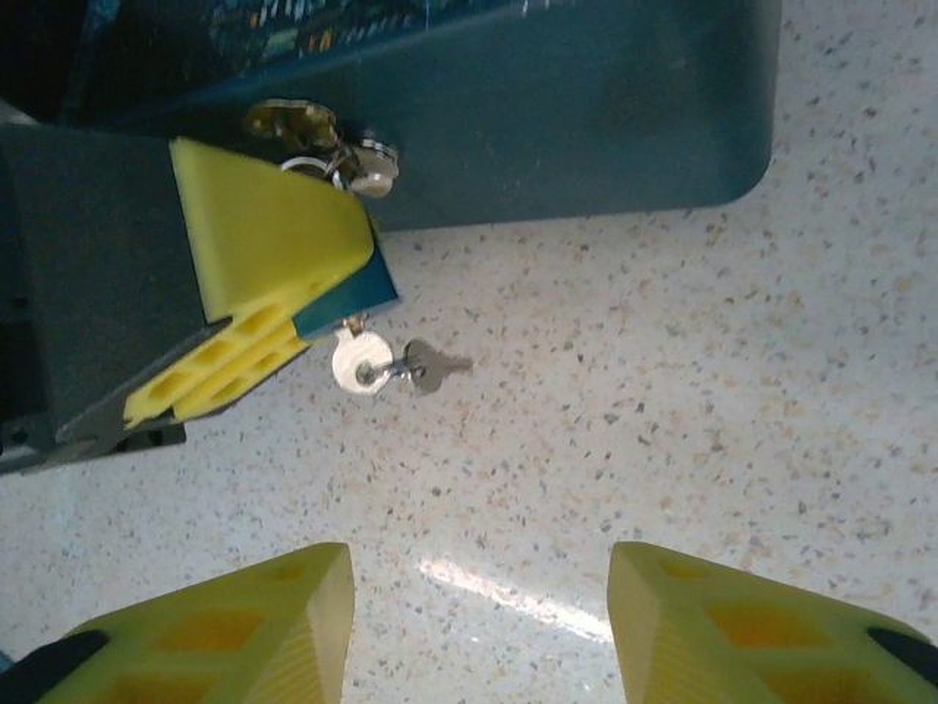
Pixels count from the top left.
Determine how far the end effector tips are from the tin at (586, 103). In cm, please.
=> 8.4 cm.
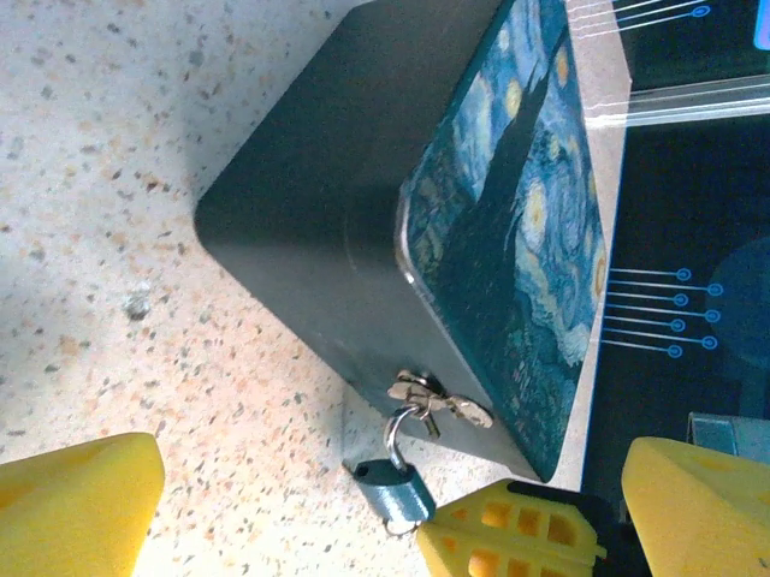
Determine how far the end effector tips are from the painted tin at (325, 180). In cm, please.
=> 6.4 cm.
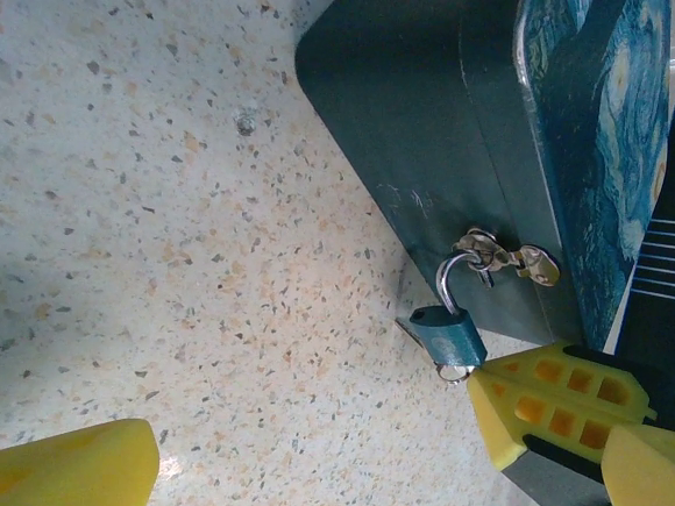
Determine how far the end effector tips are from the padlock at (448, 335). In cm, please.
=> 8.7 cm.
